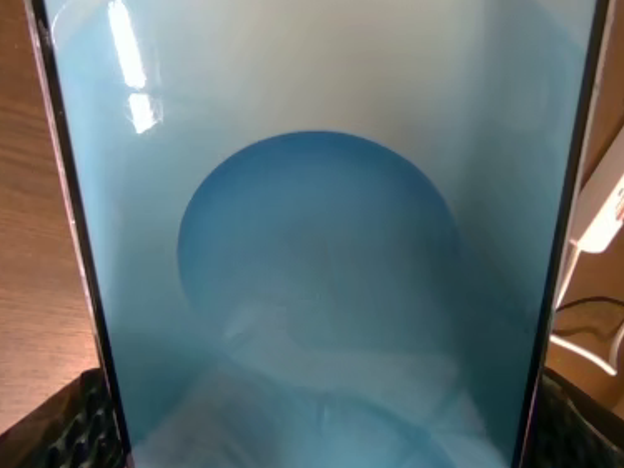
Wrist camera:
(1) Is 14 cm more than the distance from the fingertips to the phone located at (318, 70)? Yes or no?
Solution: Yes
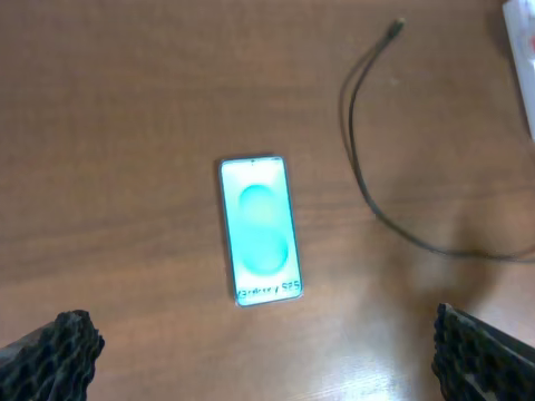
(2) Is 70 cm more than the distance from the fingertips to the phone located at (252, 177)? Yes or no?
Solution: Yes
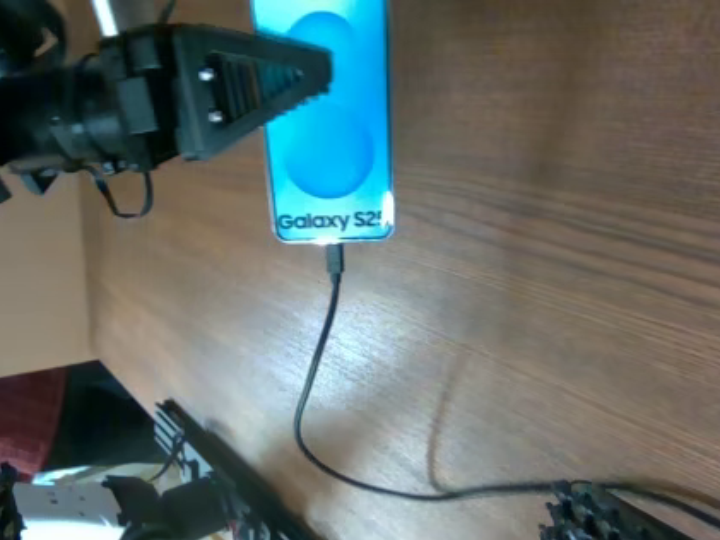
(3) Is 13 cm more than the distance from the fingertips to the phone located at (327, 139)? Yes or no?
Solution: No
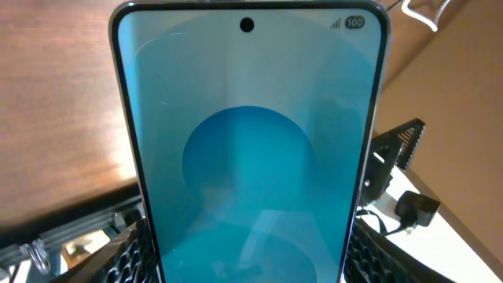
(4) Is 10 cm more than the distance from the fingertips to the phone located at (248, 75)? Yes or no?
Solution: Yes
